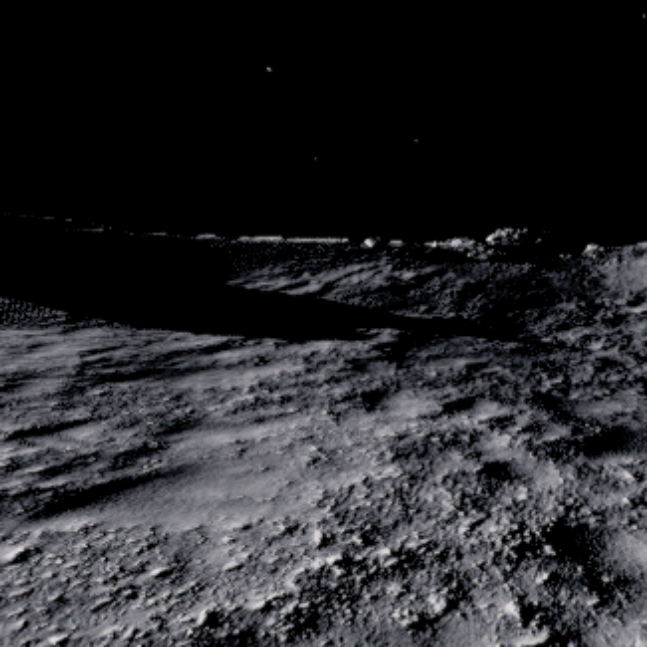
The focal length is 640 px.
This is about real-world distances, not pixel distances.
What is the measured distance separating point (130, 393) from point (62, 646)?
5068mm

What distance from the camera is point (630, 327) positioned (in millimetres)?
11805

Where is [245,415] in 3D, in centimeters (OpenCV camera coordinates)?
(-74, 96, 688)

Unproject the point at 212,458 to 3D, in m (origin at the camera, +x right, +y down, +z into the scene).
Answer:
(-0.84, 1.10, 5.42)

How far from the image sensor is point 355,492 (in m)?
4.55

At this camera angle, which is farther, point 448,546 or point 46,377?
point 46,377

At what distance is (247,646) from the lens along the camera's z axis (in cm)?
280

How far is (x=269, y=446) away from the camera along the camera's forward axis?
5718mm

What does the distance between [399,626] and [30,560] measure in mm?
2067

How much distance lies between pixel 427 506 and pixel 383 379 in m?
4.19

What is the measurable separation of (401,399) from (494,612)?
4.67 m

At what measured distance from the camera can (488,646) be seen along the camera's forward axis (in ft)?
8.67

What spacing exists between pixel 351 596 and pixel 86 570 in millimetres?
1411

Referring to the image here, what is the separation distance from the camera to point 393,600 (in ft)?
10.1

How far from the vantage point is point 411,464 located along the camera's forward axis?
5.13m

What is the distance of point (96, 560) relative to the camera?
3.71m

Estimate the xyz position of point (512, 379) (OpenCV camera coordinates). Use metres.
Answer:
(2.65, 0.79, 8.50)

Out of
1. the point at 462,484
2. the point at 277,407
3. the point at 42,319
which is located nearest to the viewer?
the point at 462,484

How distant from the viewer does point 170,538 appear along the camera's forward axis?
3.94 meters

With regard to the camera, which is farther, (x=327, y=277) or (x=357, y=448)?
(x=327, y=277)

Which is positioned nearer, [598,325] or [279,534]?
[279,534]

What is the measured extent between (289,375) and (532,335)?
17.5 ft

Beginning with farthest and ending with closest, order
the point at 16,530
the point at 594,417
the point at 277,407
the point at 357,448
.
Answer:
the point at 277,407, the point at 594,417, the point at 357,448, the point at 16,530
